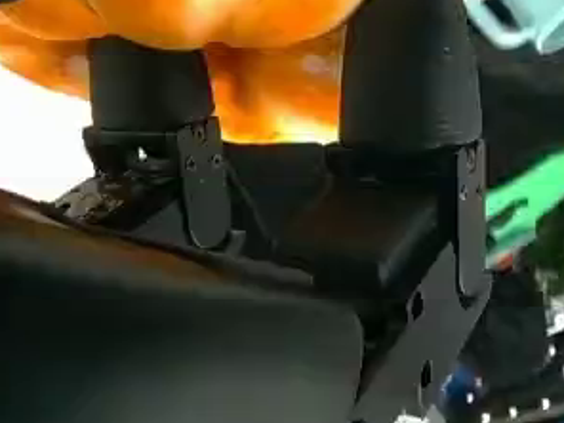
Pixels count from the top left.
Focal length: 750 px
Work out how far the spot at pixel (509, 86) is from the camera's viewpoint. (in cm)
93.9 cm
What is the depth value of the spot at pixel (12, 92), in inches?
14.5 in
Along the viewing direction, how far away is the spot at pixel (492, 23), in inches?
16.6 in
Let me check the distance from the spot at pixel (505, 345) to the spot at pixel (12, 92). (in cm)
292.9 cm
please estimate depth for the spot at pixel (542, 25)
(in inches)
15.9 in
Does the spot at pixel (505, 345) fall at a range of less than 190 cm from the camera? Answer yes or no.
No
